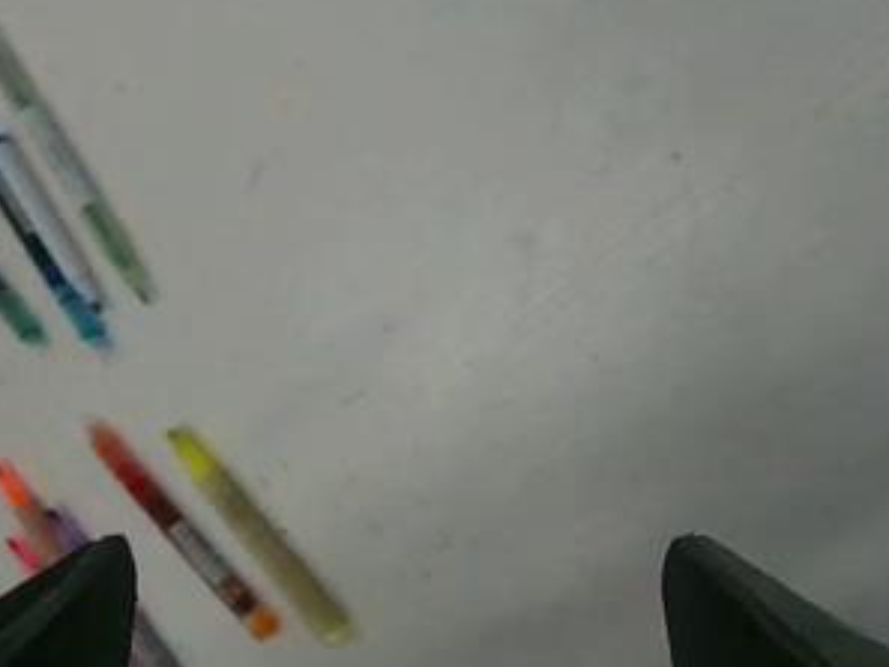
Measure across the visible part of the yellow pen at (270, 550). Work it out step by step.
Real size ≈ 10.8 cm
Endpoints: (170, 430), (347, 642)
Size in the image = sqrt((347 - 170)^2 + (642 - 430)^2) = 276 px
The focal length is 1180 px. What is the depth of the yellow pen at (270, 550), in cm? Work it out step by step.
Depth = focal length * real size / size in the image = 1180 * 10.8 / 276 = 46.2 cm
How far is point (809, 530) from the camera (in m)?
0.323
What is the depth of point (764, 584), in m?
0.117
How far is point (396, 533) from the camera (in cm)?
41.4
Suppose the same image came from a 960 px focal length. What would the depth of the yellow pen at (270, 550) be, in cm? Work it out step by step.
Depth = focal length * real size / size in the image = 960 * 10.8 / 276 = 37.6 cm
